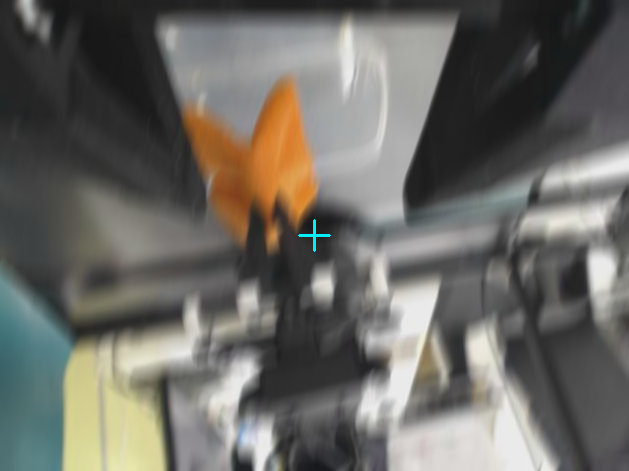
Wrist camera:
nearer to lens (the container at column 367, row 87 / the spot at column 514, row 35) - The spot at column 514, row 35.
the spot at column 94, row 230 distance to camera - 724 mm.
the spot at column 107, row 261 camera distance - 783 mm.
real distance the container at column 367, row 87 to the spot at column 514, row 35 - 466 mm.
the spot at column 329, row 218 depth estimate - 793 mm.
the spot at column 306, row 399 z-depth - 358 mm.
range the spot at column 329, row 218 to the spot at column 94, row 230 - 276 mm.
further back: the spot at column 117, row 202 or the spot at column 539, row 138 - The spot at column 117, row 202.
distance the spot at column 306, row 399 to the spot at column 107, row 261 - 496 mm.
